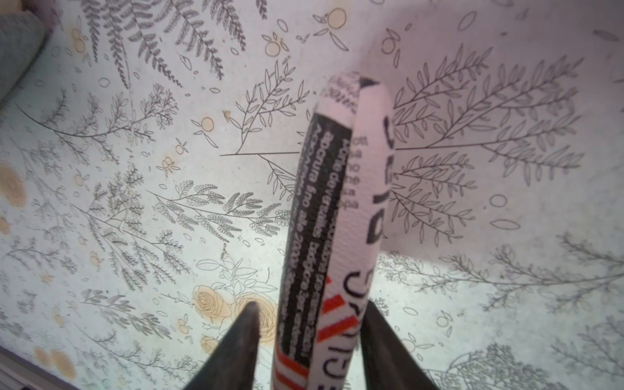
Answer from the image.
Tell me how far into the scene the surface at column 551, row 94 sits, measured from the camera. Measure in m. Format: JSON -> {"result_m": 0.094}
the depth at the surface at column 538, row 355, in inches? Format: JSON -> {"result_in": 4.6}
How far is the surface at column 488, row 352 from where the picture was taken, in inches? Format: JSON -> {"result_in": 4.8}
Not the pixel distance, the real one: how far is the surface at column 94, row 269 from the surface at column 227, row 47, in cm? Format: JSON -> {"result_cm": 20.8}
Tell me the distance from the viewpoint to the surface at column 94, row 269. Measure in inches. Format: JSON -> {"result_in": 7.5}
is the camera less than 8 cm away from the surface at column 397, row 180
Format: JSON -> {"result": false}
